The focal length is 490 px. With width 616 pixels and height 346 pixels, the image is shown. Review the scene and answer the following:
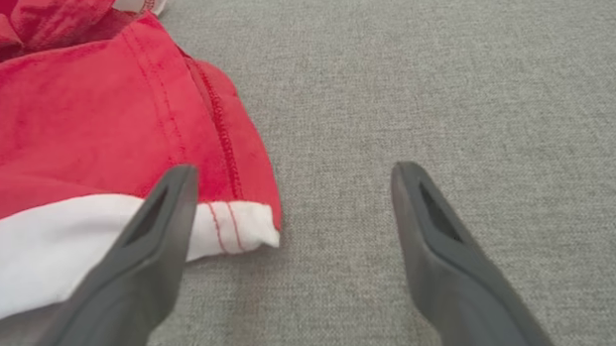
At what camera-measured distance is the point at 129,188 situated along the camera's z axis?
175 millimetres

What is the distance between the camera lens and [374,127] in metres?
0.193

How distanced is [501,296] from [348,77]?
0.514ft

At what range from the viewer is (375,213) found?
164 millimetres

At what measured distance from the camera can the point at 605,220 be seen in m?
0.151

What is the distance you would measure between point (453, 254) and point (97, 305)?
0.194 feet

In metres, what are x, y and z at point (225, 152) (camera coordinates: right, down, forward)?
(-0.030, -0.008, 0.176)

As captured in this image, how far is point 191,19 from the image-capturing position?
29.3cm

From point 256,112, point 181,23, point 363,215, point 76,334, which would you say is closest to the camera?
point 76,334

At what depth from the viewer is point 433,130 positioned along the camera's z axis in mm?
188

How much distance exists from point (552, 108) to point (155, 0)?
23.3 centimetres

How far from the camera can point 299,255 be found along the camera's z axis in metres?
0.157

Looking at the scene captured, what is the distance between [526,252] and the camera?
0.147 m

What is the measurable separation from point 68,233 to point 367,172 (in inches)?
4.01

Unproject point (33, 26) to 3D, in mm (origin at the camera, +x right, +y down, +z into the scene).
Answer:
(-143, -77, 252)

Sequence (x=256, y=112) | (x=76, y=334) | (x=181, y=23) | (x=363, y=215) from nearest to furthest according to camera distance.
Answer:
1. (x=76, y=334)
2. (x=363, y=215)
3. (x=256, y=112)
4. (x=181, y=23)

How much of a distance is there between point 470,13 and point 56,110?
0.202 m

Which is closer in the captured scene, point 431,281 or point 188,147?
point 431,281

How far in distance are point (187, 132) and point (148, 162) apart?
0.059ft

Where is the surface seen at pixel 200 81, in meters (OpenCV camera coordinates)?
(-0.045, -0.038, 0.205)

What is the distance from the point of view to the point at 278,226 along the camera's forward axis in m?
0.159

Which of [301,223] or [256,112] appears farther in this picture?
[256,112]

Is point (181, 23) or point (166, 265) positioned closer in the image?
point (166, 265)
